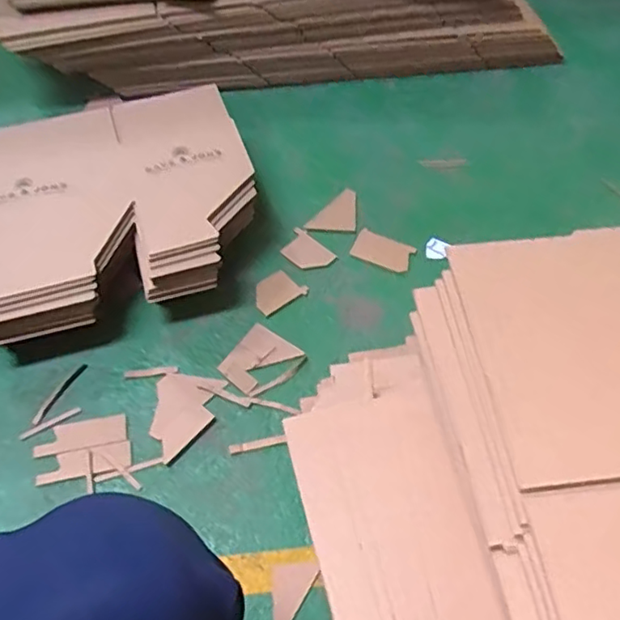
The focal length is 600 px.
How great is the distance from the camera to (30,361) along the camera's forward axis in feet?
2.903

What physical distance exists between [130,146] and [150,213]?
206 millimetres

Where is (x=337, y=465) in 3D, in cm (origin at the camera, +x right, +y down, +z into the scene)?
(2.0, 11.3, 43.5)

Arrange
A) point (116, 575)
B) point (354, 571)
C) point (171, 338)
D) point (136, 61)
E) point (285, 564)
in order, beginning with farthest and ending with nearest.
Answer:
1. point (136, 61)
2. point (171, 338)
3. point (285, 564)
4. point (354, 571)
5. point (116, 575)

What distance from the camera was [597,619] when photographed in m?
0.306

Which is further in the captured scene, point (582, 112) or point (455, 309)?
point (582, 112)

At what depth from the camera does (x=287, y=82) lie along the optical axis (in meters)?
1.341

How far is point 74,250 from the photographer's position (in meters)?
1.068

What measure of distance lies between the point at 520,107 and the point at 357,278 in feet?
2.260

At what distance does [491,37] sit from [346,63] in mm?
347

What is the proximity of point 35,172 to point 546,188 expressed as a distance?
945 mm

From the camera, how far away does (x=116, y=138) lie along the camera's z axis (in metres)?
1.048

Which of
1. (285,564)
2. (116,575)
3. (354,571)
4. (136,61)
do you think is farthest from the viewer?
(136,61)

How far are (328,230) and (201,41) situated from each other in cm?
55.1

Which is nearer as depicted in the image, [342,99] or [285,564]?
[285,564]

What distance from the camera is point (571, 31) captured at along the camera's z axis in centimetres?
155.6

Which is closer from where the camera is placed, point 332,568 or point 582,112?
point 332,568

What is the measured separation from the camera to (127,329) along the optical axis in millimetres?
930

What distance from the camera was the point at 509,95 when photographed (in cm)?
139.7

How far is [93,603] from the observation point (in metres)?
0.317

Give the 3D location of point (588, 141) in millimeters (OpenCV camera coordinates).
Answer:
(591, -358, 1266)

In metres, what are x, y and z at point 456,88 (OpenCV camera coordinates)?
(0.344, -0.522, 1.407)

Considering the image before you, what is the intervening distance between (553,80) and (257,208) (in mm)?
846
